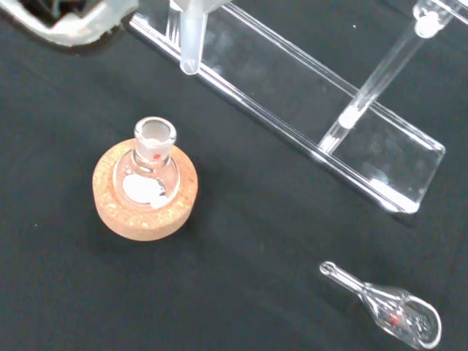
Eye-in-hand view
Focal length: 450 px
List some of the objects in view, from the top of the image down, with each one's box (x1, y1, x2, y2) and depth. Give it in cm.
1. clear acrylic rack: [129, 0, 445, 214], 44.7 cm
2. translucent plastic tube: [320, 0, 453, 154], 30.1 cm
3. glass funnel adapter: [113, 117, 180, 211], 33.9 cm
4. glass funnel adapter: [320, 262, 442, 350], 36.3 cm

